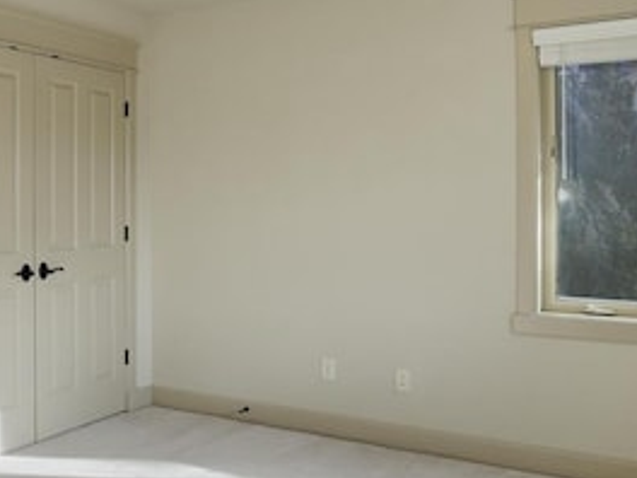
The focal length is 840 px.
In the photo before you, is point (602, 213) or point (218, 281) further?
point (218, 281)

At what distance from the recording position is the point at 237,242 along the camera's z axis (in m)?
4.97

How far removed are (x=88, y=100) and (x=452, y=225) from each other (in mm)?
2140

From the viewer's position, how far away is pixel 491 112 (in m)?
4.30

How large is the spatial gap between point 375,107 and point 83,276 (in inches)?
74.1

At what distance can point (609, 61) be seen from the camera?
4.14 meters

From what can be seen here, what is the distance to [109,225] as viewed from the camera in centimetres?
491

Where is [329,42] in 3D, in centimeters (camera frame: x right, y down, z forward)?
(4, -107, 465)

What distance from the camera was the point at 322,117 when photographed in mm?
4690

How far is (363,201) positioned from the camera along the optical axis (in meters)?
4.59

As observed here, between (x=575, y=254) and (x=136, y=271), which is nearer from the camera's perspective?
(x=575, y=254)

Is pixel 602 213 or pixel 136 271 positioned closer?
pixel 602 213

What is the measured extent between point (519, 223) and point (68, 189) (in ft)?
7.81

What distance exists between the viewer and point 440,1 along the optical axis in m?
4.38

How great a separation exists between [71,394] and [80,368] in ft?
0.55

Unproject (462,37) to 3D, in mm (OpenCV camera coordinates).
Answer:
(683, -995, 4344)

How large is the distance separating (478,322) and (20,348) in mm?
2349

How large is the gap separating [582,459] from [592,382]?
0.36 metres

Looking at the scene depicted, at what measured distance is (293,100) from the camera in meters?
4.76

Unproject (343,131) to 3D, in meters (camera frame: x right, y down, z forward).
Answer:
(0.12, -0.58, 4.63)

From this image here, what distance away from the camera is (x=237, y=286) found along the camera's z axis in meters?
4.97
